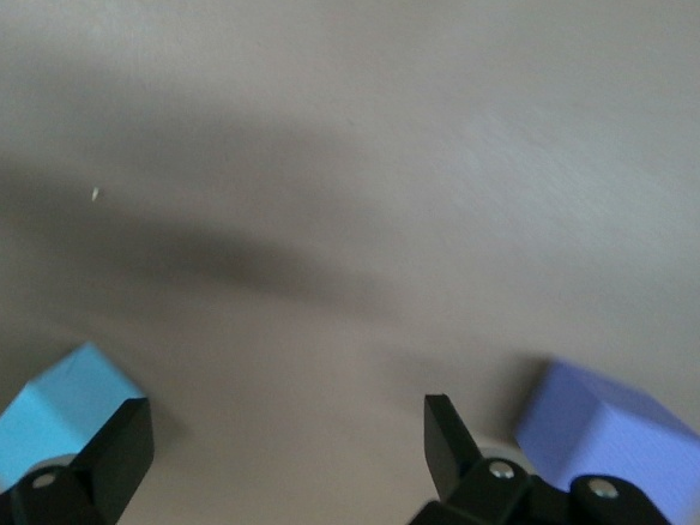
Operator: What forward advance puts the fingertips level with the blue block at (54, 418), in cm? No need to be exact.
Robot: 8 cm from the fingertips.
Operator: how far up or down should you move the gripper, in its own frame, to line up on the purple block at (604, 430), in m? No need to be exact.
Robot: It's 0.04 m down in the gripper's frame.
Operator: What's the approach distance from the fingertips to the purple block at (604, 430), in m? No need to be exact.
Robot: The purple block at (604, 430) is 0.05 m ahead.
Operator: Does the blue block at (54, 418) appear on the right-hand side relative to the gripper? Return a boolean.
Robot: false
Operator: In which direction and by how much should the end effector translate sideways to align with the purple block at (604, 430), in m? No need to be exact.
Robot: Maybe 0.15 m right.
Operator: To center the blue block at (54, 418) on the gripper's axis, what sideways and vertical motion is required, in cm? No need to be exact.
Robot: It's 13 cm left and 5 cm down in the gripper's frame.
